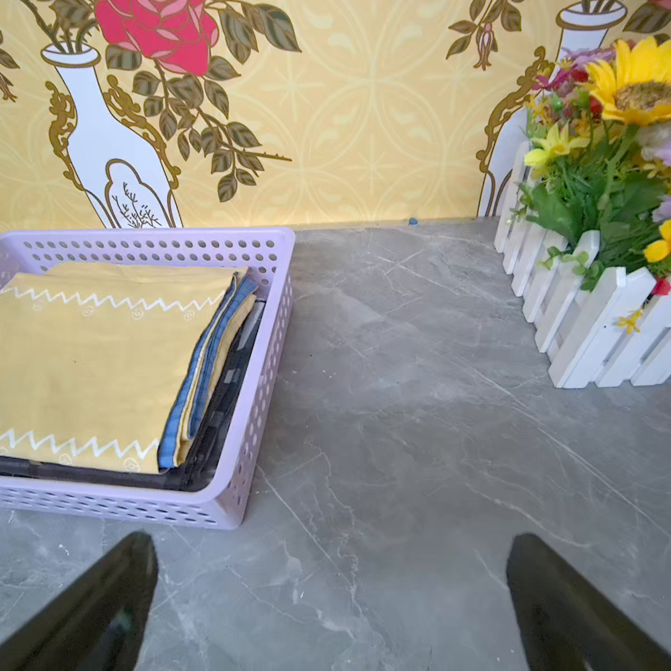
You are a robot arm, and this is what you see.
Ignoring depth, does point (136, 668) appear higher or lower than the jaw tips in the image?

lower

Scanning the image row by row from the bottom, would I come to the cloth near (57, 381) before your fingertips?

no

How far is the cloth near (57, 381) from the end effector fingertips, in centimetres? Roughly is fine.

about 31 centimetres

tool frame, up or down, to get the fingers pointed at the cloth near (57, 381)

down

